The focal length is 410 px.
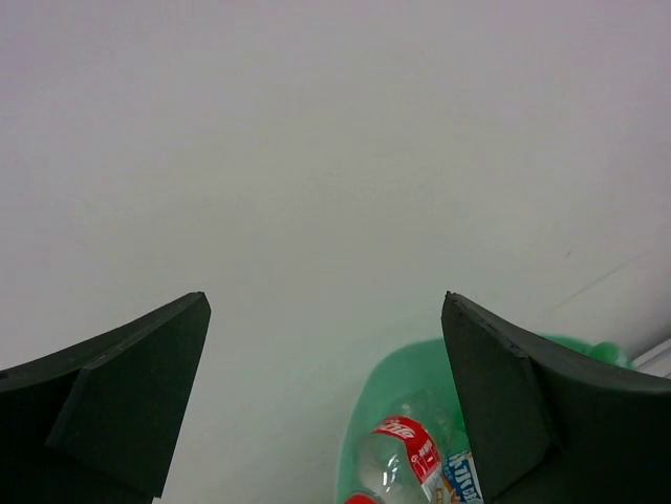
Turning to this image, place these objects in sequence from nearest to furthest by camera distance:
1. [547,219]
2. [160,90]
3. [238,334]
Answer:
1. [160,90]
2. [238,334]
3. [547,219]

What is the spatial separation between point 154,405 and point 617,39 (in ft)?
1.654

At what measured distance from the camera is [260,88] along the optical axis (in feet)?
1.029

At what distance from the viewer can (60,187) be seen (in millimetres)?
295

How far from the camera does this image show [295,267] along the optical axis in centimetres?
38.0

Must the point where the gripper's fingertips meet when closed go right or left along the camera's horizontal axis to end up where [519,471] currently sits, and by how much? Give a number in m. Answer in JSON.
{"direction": "right", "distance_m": 0.046}

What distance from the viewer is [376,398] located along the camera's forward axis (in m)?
0.366

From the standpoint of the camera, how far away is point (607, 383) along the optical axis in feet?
0.220

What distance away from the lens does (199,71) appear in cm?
29.6

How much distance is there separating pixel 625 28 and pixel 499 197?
0.200 m

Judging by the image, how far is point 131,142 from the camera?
0.980ft

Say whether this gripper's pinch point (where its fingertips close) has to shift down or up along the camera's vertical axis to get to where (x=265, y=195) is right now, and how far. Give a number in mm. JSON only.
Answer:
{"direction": "up", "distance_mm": 66}

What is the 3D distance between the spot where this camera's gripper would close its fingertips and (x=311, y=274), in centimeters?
24.0

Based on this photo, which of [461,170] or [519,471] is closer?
[519,471]

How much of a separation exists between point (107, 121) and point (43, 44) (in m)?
0.055

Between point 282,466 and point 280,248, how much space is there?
26.7cm

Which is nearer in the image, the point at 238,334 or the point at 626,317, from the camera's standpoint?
the point at 238,334

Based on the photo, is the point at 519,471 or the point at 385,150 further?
the point at 385,150

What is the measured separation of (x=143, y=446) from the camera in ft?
0.338

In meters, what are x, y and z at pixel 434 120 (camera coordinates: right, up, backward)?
(0.086, 0.120, -0.371)

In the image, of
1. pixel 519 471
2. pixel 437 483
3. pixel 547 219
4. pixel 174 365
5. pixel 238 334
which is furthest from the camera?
pixel 547 219

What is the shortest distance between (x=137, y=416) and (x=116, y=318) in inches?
11.05

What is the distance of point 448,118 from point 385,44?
88 millimetres

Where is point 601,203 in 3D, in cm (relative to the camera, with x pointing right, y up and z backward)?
(30.9, 5.8, -48.0)

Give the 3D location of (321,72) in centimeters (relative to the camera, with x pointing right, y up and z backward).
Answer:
(-1.4, 14.2, -32.4)

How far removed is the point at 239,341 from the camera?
0.390m

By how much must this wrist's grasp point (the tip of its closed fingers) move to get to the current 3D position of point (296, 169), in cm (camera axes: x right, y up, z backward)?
(-3.0, 8.8, -19.7)
